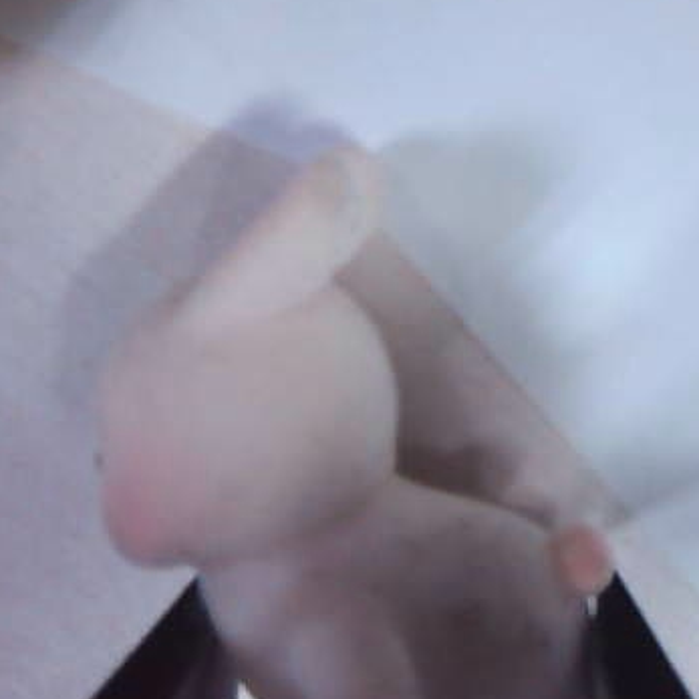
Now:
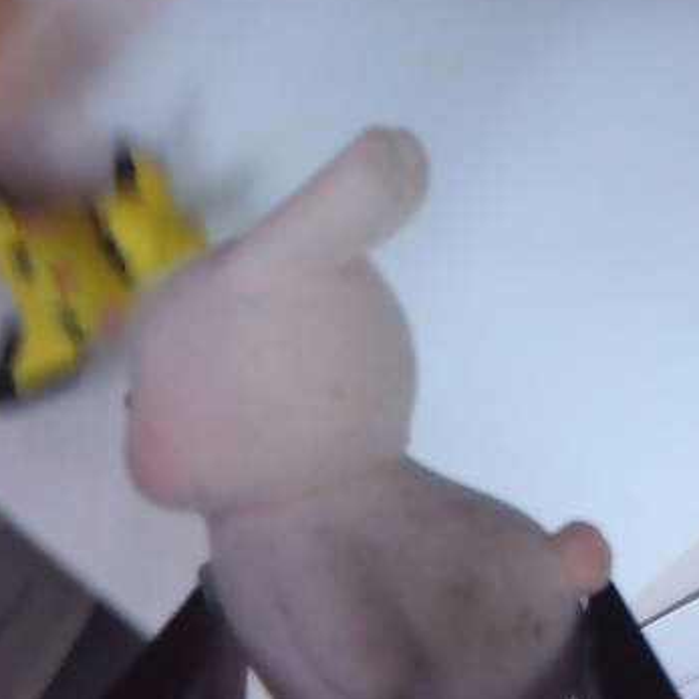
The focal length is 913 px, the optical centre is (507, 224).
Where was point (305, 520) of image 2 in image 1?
moved
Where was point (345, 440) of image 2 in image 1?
moved
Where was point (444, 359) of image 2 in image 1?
[678, 216]
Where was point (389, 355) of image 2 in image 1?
moved
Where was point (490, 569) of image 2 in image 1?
moved
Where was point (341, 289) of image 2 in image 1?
moved
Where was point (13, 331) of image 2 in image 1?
out of view
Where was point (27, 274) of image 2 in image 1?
out of view
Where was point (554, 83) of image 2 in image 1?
out of view
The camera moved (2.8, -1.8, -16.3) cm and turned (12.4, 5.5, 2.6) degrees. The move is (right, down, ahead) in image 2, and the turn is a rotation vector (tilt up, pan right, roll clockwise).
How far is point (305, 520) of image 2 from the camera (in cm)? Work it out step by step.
Match in image 1: it moved, so can't triangulate
Depth by eye ~ 8.6 cm
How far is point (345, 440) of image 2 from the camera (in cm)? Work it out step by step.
Match in image 1: it moved, so can't triangulate
Depth by eye ~ 8.7 cm
